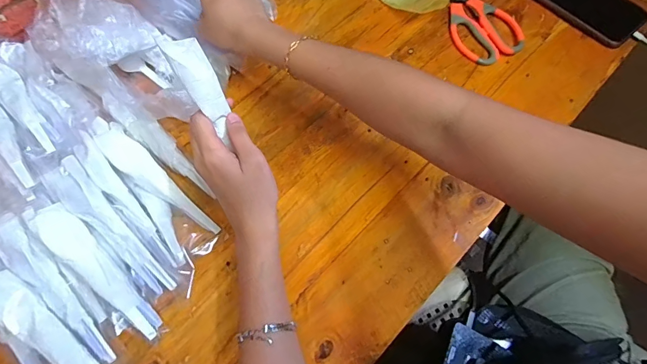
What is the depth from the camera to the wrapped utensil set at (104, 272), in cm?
35.0
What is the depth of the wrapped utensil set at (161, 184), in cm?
39.8
